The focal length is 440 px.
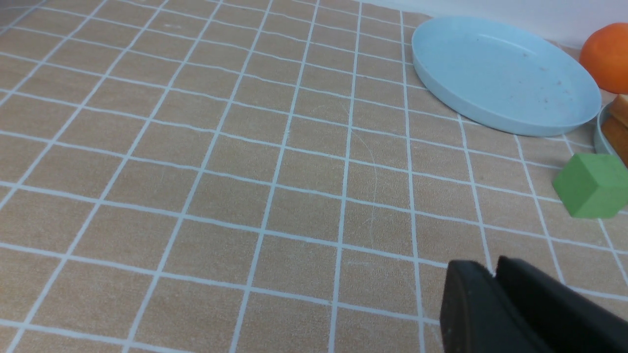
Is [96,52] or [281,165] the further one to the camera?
[96,52]

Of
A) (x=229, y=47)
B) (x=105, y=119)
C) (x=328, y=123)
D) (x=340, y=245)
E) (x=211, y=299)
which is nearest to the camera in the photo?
(x=211, y=299)

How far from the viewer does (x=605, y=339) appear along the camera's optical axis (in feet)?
0.252

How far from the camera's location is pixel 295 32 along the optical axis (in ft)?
1.436

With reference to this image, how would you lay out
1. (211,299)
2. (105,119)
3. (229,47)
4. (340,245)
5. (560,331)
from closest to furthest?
1. (560,331)
2. (211,299)
3. (340,245)
4. (105,119)
5. (229,47)

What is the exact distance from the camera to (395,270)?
266 millimetres

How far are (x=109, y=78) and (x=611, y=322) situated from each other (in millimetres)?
348

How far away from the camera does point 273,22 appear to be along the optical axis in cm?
44.4

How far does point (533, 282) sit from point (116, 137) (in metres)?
0.275

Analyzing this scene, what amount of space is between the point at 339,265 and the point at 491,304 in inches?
6.91

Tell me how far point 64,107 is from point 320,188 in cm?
18.6

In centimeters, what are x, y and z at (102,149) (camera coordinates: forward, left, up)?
(28.9, 13.9, 2.1)

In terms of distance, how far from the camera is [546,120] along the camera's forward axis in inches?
15.89

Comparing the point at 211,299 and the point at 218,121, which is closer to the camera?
the point at 211,299

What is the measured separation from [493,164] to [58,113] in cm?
32.2

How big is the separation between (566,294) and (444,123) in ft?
0.986

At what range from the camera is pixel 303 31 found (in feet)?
1.456

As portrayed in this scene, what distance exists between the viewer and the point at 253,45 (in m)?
0.407

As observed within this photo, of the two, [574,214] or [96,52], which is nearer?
[574,214]

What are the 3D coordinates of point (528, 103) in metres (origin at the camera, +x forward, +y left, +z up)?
(0.420, -0.200, 0.074)

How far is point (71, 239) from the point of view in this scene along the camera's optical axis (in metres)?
0.241

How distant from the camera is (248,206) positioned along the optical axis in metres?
0.279

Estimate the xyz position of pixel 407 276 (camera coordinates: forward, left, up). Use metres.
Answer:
(0.265, -0.054, -0.057)
